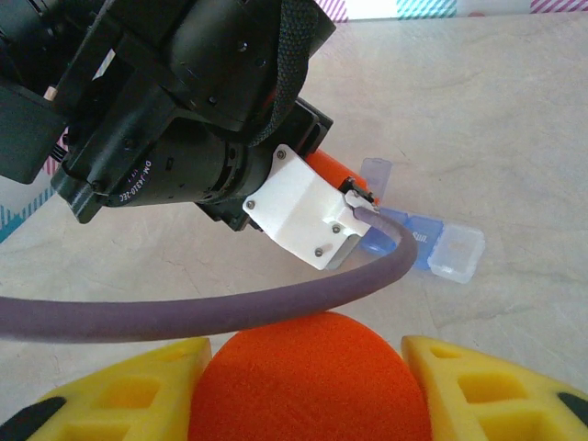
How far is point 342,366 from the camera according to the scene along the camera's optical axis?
74 millimetres

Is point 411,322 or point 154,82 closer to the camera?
point 154,82

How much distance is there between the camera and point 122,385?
6.9cm

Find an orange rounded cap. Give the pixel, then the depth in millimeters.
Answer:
(312,377), 73 millimeters

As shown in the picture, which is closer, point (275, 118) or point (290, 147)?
point (275, 118)

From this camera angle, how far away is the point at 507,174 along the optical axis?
31.0cm

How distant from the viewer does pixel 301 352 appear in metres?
0.079

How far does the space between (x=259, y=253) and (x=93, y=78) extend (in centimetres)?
24.1

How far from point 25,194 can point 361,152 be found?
600mm

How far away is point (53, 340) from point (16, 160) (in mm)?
112

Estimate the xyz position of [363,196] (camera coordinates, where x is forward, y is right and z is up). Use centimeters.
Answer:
(22.0, 4.5, 1.6)

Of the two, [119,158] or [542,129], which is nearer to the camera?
[119,158]

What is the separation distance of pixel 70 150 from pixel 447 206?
28.2cm

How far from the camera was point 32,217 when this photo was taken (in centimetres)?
58.0

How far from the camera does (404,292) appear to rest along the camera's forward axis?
0.917ft

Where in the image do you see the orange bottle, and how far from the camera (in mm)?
[323,168], 237 mm

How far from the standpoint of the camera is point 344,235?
0.229 metres

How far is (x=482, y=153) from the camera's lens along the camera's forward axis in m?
0.333

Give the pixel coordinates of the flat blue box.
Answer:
[421,240]

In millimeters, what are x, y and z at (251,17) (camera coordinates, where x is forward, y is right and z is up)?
(130, -14, 74)
